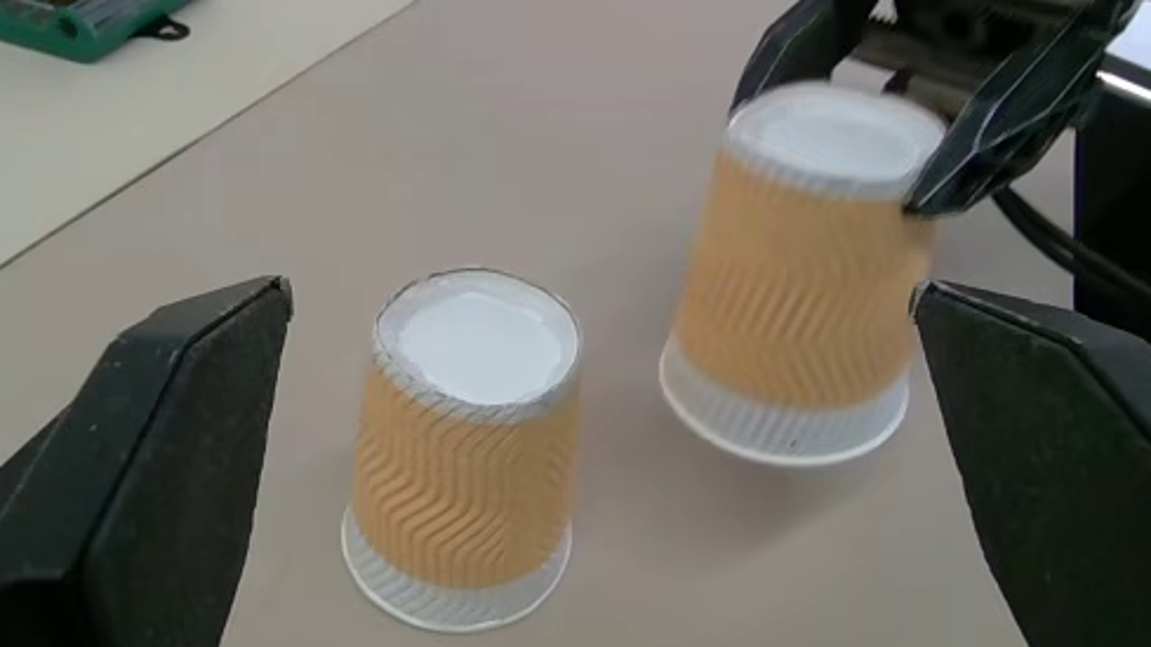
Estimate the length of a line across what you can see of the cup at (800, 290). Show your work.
Physical span ≈ 11.1 cm
Endpoints: (769, 463), (838, 88)
Span in the image = sqrt((838 - 769)^2 + (463 - 88)^2) = 381 px
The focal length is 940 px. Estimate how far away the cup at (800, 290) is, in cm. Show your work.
Depth = focal length * physical span / span in the image = 940 * 11.1 / 381 = 27.4 cm
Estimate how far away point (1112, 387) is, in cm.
7.2
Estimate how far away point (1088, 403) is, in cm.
7.3
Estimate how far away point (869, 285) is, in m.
0.244
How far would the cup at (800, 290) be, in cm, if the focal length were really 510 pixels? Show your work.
Depth = focal length * physical span / span in the image = 510 * 11.1 / 381 = 14.9 cm
